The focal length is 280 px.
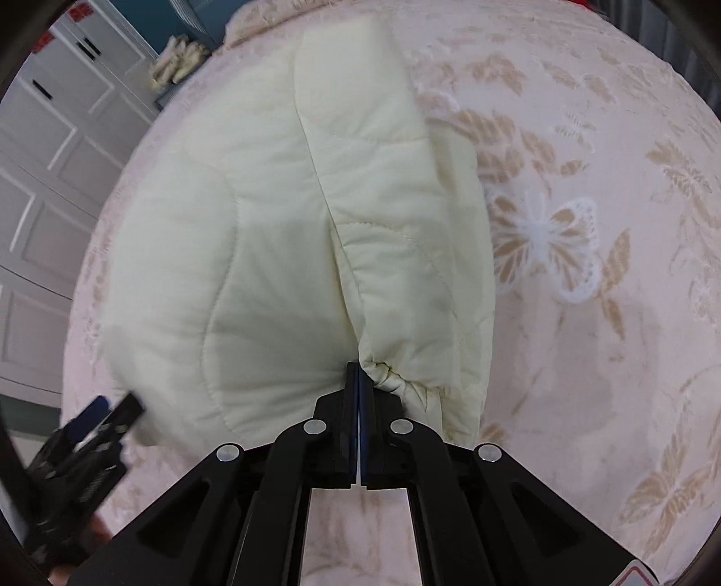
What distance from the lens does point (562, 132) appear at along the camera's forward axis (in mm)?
172

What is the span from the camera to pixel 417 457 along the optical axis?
6.4 cm

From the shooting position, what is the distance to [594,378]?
118 mm

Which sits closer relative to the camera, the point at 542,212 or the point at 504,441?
the point at 504,441

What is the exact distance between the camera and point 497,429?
12.9 centimetres

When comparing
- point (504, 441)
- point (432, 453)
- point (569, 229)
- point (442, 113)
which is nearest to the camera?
point (432, 453)

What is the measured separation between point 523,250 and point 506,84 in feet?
0.737

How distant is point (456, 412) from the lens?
0.113m

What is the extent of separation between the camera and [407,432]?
0.075 meters

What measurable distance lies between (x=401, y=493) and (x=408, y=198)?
5.94 inches

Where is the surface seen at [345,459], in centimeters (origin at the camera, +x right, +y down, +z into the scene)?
(-0.5, 4.4, 6.9)

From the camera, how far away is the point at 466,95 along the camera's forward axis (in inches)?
8.51

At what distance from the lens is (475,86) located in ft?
0.715

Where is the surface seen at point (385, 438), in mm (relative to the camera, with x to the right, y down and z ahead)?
(7, 41, 77)

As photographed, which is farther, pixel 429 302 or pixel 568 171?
pixel 568 171

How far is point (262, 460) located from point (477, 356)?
0.091 metres

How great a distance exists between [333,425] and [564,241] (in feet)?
0.583

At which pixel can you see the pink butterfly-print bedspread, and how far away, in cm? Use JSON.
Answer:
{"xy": [586, 252], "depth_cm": 14.2}

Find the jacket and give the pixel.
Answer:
(280,235)
